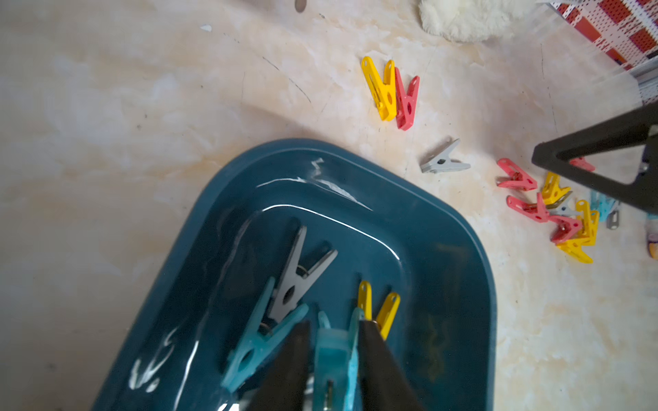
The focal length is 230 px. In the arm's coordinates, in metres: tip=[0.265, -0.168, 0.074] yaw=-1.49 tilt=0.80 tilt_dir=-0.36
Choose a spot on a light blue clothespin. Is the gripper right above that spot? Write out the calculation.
Light blue clothespin: at (334, 355)
Where the gripper would land: (332, 333)
Offset right in the picture ≈ -0.005 m
Offset up in the picture ≈ -0.004 m
Picture right, in the arm's axes = (cos(yaw), sin(yaw)) = (cos(-1.49), sin(-1.49)) = (0.081, -0.997)
Picture up, in the arm's axes = (-sin(yaw), cos(yaw)) = (0.997, 0.081)
Move = offset right × picture right + offset up × picture up = -0.005 × (0.081, -0.997) + (-0.004) × (0.997, 0.081) = (-0.004, 0.005) m
Goal = tip + move = (0.265, -0.168) + (-0.004, 0.005) = (0.261, -0.163) m
Length of the move = √((-0.004)² + 0.005²) = 0.006 m
Lined up (within 0.02 m)? 0.006 < 0.02, so yes
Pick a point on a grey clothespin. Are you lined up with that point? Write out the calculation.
Grey clothespin: at (299, 277)
Where the gripper would land: (332, 333)
Offset right in the picture ≈ -0.001 m
Offset up in the picture ≈ 0.018 m
Picture right, in the arm's axes = (cos(yaw), sin(yaw)) = (cos(-1.49), sin(-1.49)) = (0.081, -0.997)
Picture up, in the arm's axes = (-sin(yaw), cos(yaw)) = (0.997, 0.081)
Move = offset right × picture right + offset up × picture up = -0.001 × (0.081, -0.997) + 0.018 × (0.997, 0.081) = (0.018, 0.002) m
Goal = tip + move = (0.265, -0.168) + (0.018, 0.002) = (0.283, -0.166) m
Length of the move = √(0.018² + 0.002²) = 0.018 m
Lined up (within 0.02 m)? 0.018 < 0.02, so yes
